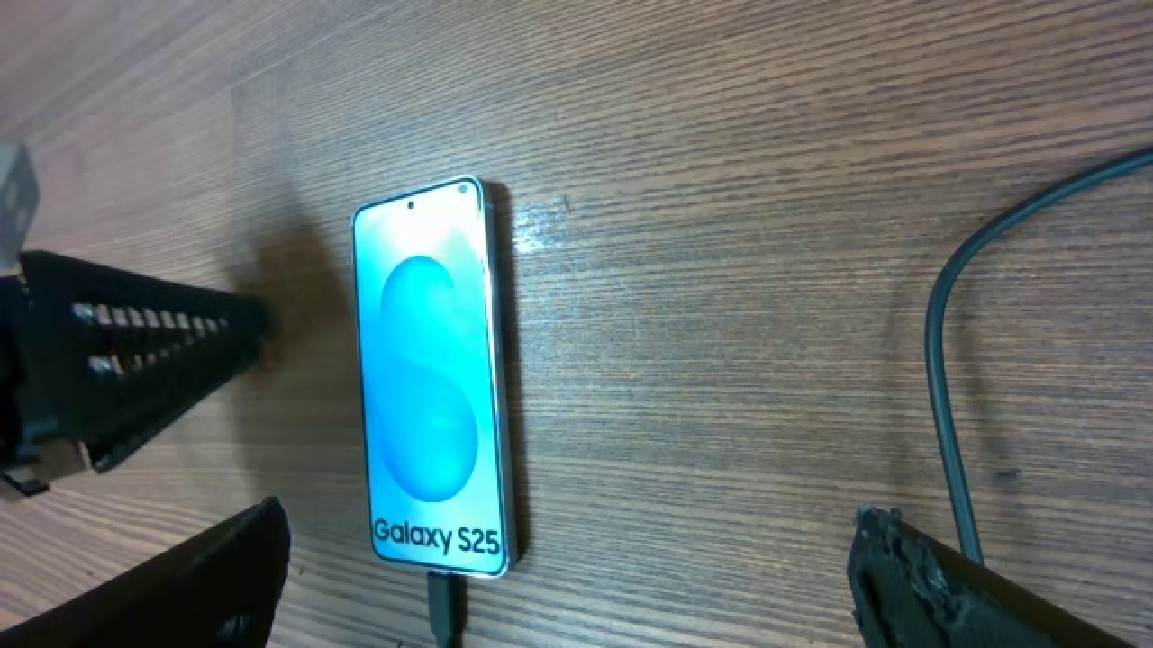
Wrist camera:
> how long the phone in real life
~144mm
